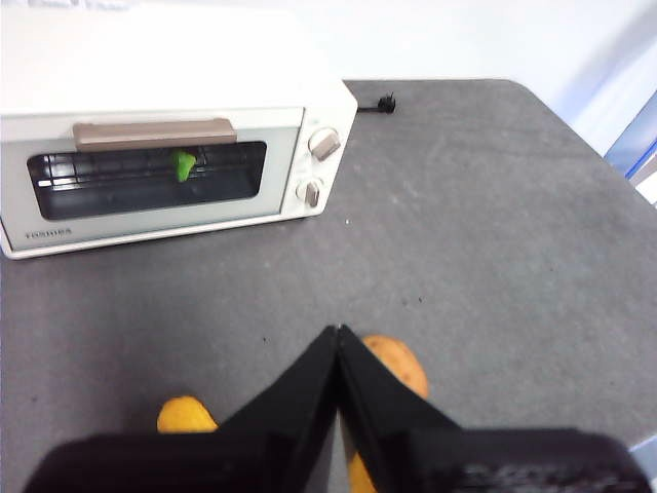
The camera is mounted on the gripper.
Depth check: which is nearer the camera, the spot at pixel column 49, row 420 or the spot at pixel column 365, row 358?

The spot at pixel column 365, row 358.

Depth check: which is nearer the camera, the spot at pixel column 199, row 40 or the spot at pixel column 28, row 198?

The spot at pixel column 28, row 198.

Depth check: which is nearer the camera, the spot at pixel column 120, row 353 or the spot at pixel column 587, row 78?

The spot at pixel column 120, row 353.

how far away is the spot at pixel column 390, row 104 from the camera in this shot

Approximately 914 mm.

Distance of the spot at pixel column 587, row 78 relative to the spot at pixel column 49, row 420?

Approximately 1441 mm.

